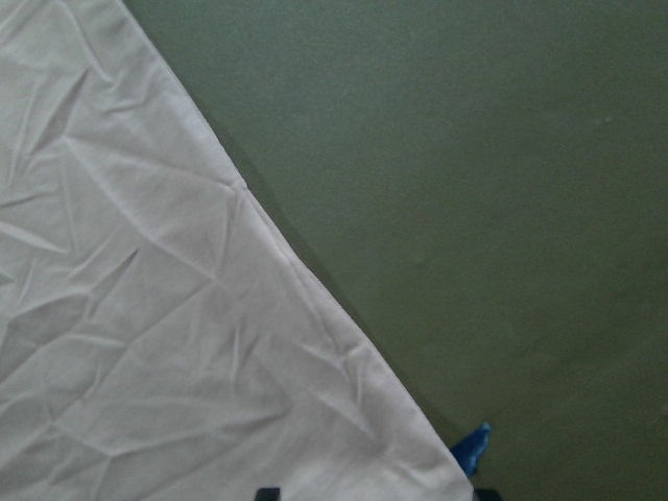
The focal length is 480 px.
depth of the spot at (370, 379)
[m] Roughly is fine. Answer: 0.16 m.
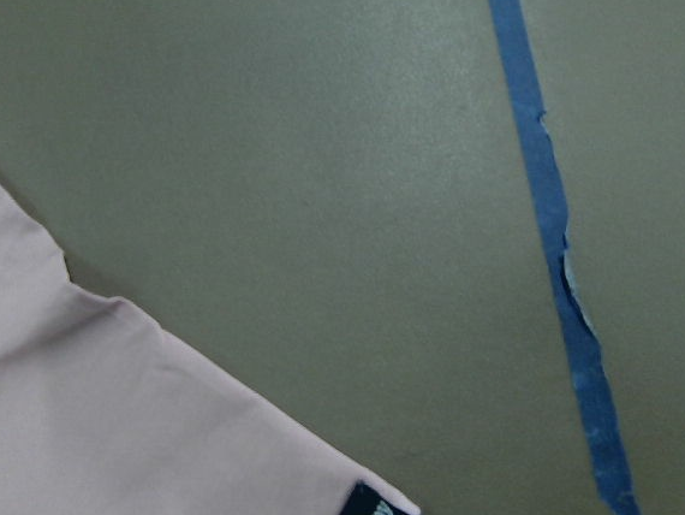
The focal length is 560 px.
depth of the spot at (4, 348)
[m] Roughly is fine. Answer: 0.18 m.
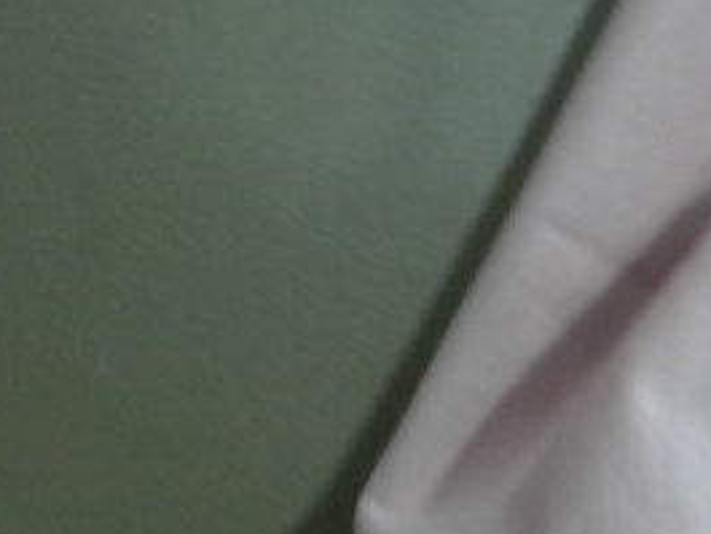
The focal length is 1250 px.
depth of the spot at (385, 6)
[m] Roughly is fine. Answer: 0.22 m.
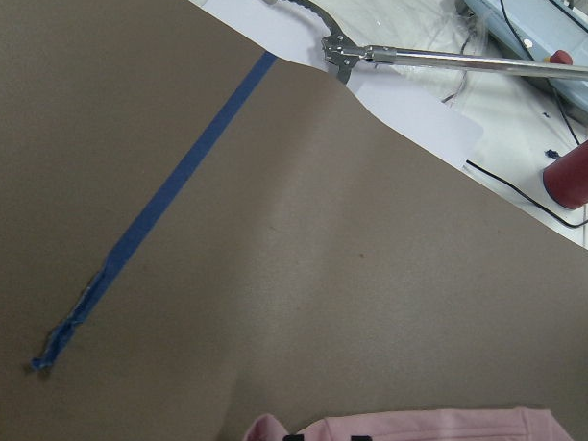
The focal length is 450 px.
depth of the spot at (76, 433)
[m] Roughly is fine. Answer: 0.19 m.
